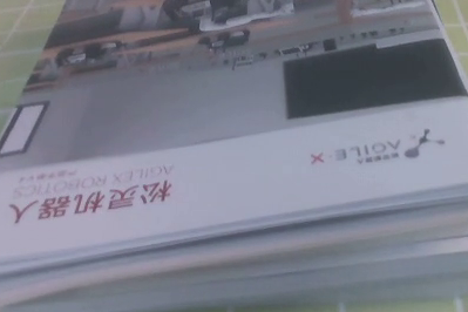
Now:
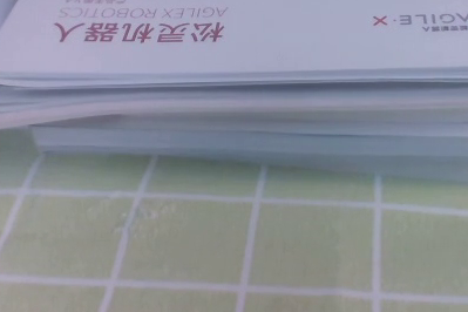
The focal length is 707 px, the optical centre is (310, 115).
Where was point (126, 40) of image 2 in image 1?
[78, 212]
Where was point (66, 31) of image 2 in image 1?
[20, 211]
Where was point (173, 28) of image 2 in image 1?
[122, 193]
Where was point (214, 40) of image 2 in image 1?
[162, 199]
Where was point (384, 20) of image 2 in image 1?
[320, 157]
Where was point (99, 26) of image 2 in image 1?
[51, 201]
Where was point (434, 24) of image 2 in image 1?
[367, 155]
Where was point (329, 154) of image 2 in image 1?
[288, 291]
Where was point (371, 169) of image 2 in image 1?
[333, 299]
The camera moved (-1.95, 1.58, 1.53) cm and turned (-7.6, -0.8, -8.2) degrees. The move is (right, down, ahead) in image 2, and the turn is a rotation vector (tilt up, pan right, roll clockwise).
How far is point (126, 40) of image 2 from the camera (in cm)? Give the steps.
Same point in image 1: (78, 212)
Lens distortion: small
Without the rotation = (78, 212) rotated by (7.6, 0.8, 8.2) degrees = (86, 85)
Shift in y = 85 - 40 = 45 px
Pixels from centre = 85 - 115 = -30 px
Depth = (focal length * move down - pixels from centre * move ahead) / shift = (707 * 1.58 - (-30) * 1.53) / 45 = (1117.06 - (-45.9)) / 45 = 1162.96 / 45 = 25.8 cm
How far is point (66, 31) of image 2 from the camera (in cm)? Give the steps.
Same point in image 1: (20, 211)
Lens distortion: small
Without the rotation = (20, 211) rotated by (7.6, 0.8, 8.2) degrees = (29, 76)
Shift in y = 76 - 31 = 45 px
Pixels from centre = 76 - 115 = -39 px
Depth = (focal length * move down - pixels from centre * move ahead) / shift = (707 * 1.58 - (-39) * 1.53) / 45 = (1117.06 - (-59.67)) / 45 = 1176.73 / 45 = 26.1 cm
